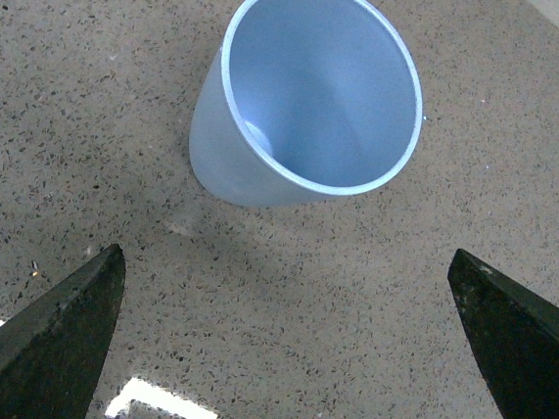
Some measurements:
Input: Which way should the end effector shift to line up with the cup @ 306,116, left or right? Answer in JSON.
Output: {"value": "right"}
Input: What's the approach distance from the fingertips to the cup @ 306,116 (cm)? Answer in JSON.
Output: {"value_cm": 11.8}
